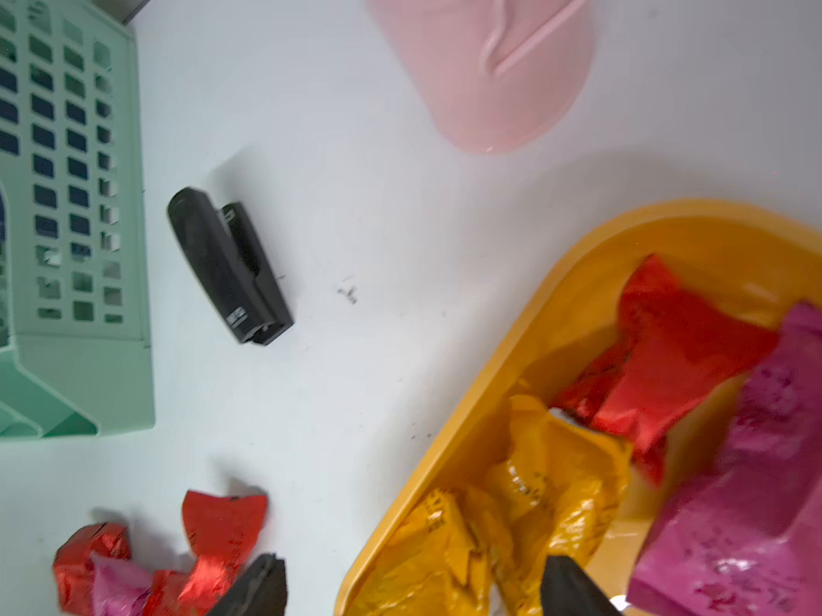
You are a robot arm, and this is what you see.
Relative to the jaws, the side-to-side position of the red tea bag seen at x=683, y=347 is 10.0 centimetres right.
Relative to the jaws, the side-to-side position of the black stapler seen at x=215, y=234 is 12.0 centimetres left.
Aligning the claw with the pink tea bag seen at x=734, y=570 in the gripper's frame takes 11.0 centimetres right and 3.2 centimetres down.
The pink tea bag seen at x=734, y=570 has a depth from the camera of 13.2 centimetres.
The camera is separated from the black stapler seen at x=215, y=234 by 24.9 centimetres.
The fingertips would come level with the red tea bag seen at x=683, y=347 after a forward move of 6.7 centimetres.
